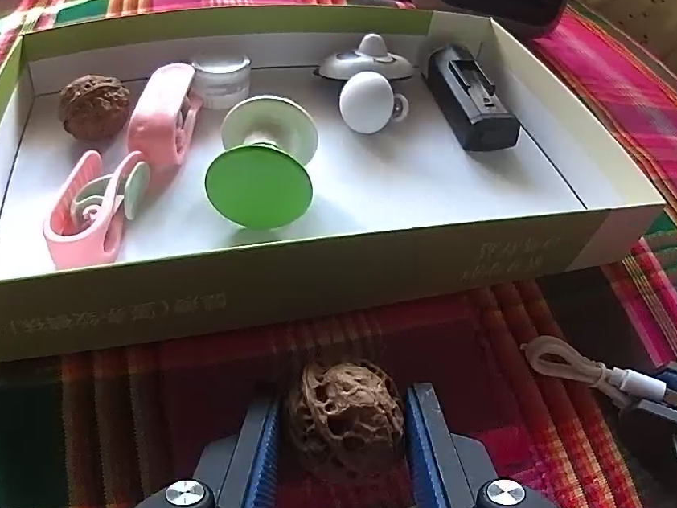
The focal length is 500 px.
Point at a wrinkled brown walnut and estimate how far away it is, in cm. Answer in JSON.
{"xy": [343, 409], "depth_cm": 10.2}
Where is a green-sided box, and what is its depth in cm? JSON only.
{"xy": [580, 217], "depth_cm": 14.3}
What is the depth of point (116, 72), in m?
0.20
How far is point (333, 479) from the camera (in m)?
0.11
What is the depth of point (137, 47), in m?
0.19
